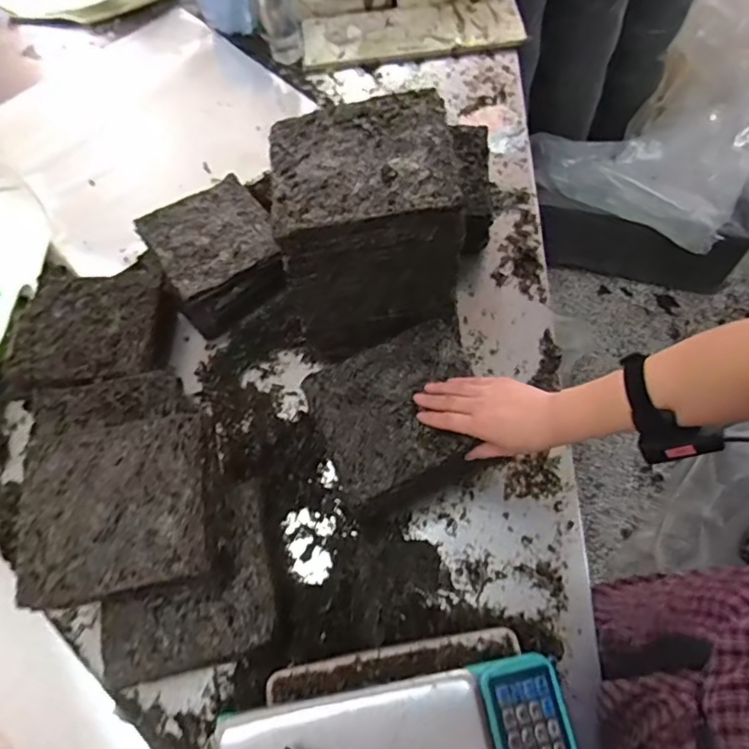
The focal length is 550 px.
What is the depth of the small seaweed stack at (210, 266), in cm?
88.1
